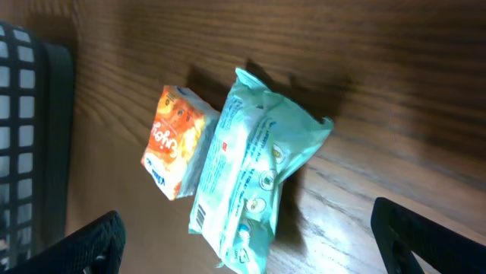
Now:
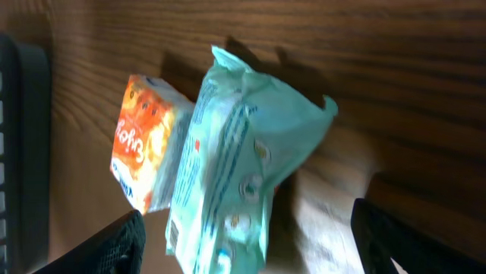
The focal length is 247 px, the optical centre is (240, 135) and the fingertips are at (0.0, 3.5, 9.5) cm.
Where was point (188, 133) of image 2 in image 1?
[215, 136]
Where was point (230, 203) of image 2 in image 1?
[252, 190]
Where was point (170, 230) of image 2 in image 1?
[197, 212]
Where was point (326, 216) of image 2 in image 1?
[320, 202]
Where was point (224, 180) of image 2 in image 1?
[248, 173]
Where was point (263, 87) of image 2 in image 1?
[278, 104]
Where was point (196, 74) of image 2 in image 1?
[218, 87]
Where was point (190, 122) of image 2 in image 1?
[217, 127]
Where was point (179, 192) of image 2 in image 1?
[206, 182]
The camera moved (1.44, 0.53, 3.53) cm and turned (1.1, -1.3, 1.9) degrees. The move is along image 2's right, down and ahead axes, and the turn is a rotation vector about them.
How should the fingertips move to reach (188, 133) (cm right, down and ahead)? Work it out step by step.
In image 1: (215, 136)
Lens distortion: small
Without the rotation = (215, 136) rotated by (-1.1, 1.3, -1.9) degrees = (221, 141)
Parallax in x = 221 − 188 = 33 px
Pixels from centre = 221 − 240 = -19 px
Depth = (focal length × move right − pixels from centre × move ahead) / parallax = (247 × 1.44 − (-19) × 3.53) / 33 = (355.68 − (-67.07)) / 33 = 422.75 / 33 = 12.8 cm
Right of the camera = (x − centre x) × depth / focal length = (188 − 240) × 12.8 / 247 = -2.7 cm
Down from the camera = (y − centre y) × depth / focal length = (133 − 135) × 12.8 / 247 = -0.1 cm
From the fingertips = (right, down, depth) − fingertips = (-2.7, -0.1, 12.8) − (0.0, 3.5, 9.5) = (-2.7, -3.6, 3.3) cm
Between the fingers? no
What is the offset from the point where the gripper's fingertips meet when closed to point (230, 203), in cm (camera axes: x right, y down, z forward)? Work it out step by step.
In image 1: (252, 190)
Lens distortion: small
Without the rotation = (252, 190) rotated by (-1.1, 1.3, -1.9) degrees = (260, 195)
Parallax in x = 260 − 230 = 30 px
Pixels from centre = 260 − 240 = 20 px
Depth = (focal length × move right − pixels from centre × move ahead) / parallax = (247 × 1.44 − 20 × 3.53) / 30 = (355.68 − 70.6) / 30 = 285.08 / 30 = 9.5 cm
Right of the camera = (x − centre x) × depth / focal length = (230 − 240) × 9.5 / 247 = -0.4 cm
Down from the camera = (y − centre y) × depth / focal length = (203 − 135) × 9.5 / 247 = 2.6 cm
From the fingertips = (right, down, depth) − fingertips = (-0.4, 2.6, 9.5) − (0.0, 3.5, 9.5) = (-0.4, -0.9, 0.0) cm
Between the fingers? yes
